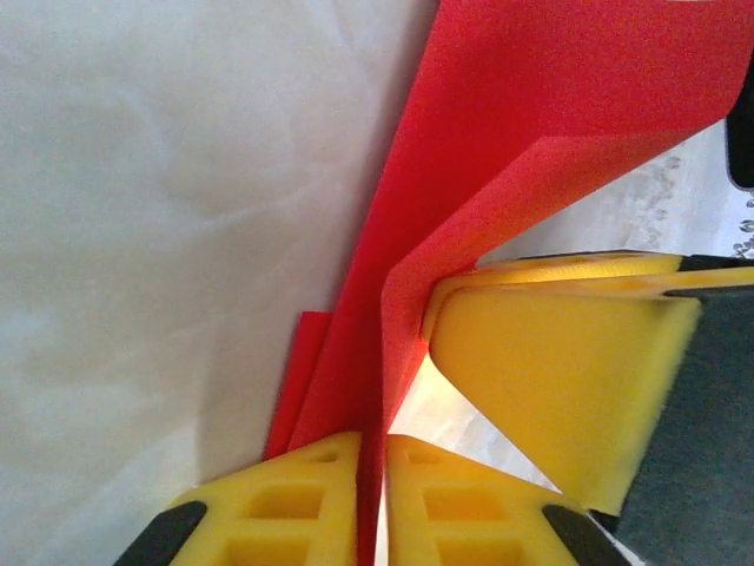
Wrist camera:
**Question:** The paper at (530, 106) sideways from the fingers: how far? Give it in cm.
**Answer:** That's 3.0 centimeters right.

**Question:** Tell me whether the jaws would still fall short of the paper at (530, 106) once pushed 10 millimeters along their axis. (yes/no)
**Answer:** yes

